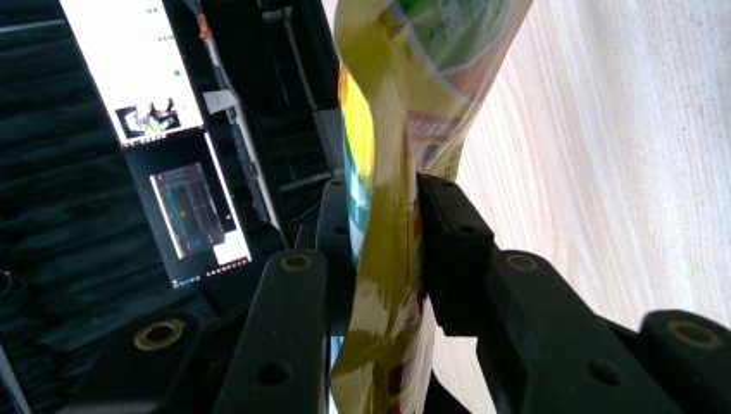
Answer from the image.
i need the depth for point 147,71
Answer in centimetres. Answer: 160.5 centimetres
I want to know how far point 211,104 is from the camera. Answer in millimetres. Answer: 1389 millimetres
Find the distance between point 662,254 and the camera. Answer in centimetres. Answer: 21.7 centimetres
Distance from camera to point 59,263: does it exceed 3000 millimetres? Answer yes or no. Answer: no
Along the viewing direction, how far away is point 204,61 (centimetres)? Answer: 166.5 centimetres
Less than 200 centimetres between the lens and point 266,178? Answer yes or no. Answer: yes
